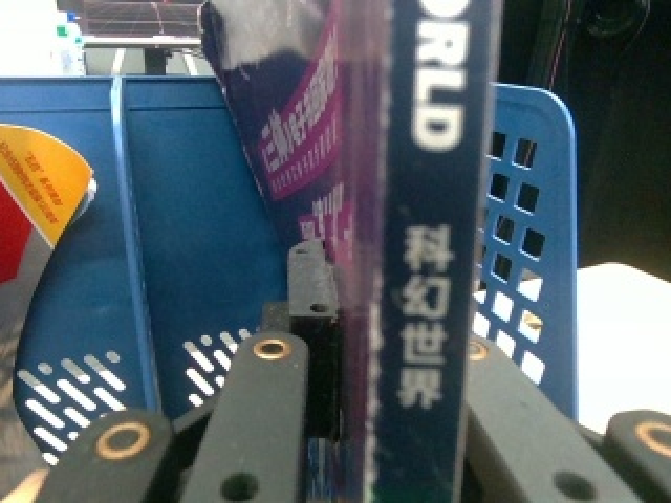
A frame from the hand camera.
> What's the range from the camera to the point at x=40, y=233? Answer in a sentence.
The camera sees the point at x=40, y=233 at a depth of 17.2 cm.
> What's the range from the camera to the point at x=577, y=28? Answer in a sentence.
The camera sees the point at x=577, y=28 at a depth of 140.3 cm.
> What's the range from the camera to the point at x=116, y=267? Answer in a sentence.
The camera sees the point at x=116, y=267 at a depth of 21.3 cm.
